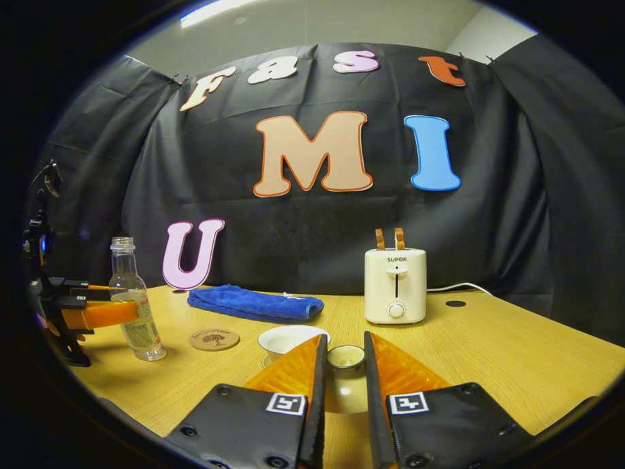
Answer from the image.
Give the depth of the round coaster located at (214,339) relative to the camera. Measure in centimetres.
approx. 34.1 cm
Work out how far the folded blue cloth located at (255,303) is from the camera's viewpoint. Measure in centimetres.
approx. 50.2 cm
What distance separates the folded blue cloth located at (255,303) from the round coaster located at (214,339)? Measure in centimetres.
approx. 17.2 cm
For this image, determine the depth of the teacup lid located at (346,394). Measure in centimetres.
approx. 8.5 cm
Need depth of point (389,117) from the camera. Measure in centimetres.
approx. 67.5 cm
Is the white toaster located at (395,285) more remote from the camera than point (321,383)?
yep
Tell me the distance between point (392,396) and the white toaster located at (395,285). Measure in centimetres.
approx. 38.4 cm
